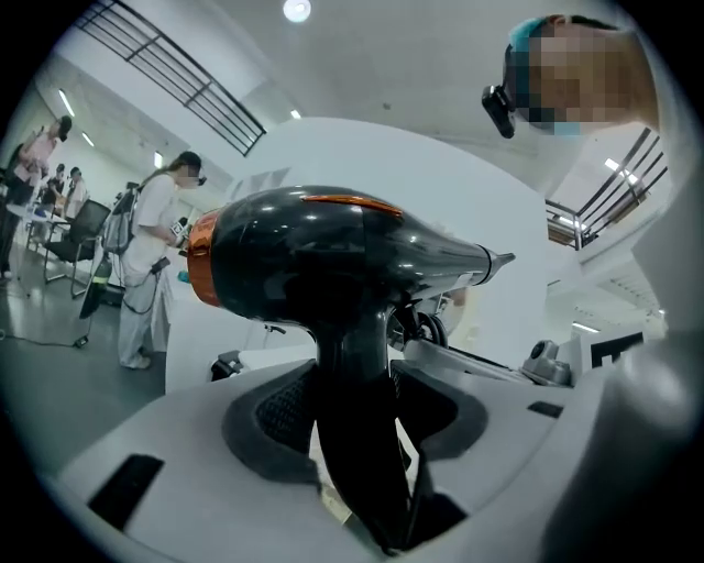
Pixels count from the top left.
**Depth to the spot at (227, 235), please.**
roughly 6.7 centimetres

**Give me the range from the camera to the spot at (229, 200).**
roughly 145.5 centimetres

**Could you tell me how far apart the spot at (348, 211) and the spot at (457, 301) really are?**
roughly 78.9 centimetres

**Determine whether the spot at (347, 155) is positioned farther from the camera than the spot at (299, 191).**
yes

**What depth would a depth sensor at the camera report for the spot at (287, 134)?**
roughly 194.9 centimetres

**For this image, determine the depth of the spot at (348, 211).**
roughly 7.8 centimetres

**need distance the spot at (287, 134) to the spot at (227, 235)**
roughly 302.5 centimetres

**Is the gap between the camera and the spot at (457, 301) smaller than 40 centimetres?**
no

